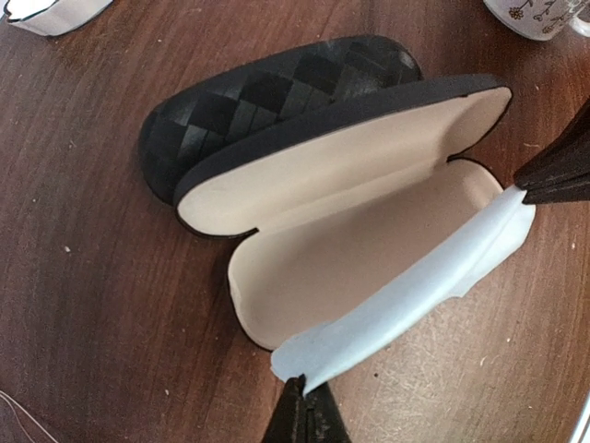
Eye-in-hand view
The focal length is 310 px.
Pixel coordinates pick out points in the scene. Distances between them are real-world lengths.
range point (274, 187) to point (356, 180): 1.6 inches
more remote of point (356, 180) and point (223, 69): point (223, 69)
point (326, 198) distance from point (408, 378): 4.5 inches
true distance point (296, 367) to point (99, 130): 7.7 inches
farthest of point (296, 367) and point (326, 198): point (326, 198)
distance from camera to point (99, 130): 6.8 inches
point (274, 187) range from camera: 5.5 inches
